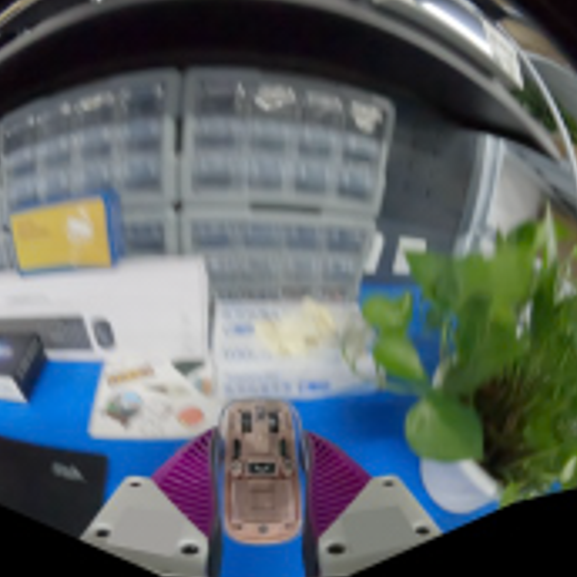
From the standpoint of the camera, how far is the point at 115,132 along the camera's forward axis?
280 millimetres

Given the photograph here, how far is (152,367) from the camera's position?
36.4 cm

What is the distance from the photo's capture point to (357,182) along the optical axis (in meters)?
0.395

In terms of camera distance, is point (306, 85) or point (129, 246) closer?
point (306, 85)

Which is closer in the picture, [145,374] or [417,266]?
[417,266]

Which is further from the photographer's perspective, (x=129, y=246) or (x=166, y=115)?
(x=129, y=246)

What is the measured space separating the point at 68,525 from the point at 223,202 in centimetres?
42.0

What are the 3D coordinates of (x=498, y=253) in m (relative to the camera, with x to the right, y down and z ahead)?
(0.151, -0.030, 0.167)

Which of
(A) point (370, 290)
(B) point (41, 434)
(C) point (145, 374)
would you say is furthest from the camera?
(A) point (370, 290)

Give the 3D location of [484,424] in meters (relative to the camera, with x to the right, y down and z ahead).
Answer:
(0.209, 0.129, 0.225)

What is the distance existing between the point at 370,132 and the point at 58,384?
560mm

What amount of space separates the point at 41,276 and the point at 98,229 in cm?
11.1

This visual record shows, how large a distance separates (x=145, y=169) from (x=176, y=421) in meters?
0.311

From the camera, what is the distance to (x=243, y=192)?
14.42 inches

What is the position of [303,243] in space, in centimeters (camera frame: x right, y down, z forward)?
(2.3, -6.6, 42.3)

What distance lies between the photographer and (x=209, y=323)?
14.84 inches

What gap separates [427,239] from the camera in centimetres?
65.9

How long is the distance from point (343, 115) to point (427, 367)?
39.5 cm

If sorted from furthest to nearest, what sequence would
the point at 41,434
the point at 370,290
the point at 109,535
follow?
the point at 370,290, the point at 41,434, the point at 109,535

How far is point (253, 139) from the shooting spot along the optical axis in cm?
33.4

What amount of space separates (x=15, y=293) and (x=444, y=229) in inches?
34.40

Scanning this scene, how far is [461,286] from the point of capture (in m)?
0.213

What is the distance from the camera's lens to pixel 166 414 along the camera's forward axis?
11.88 inches
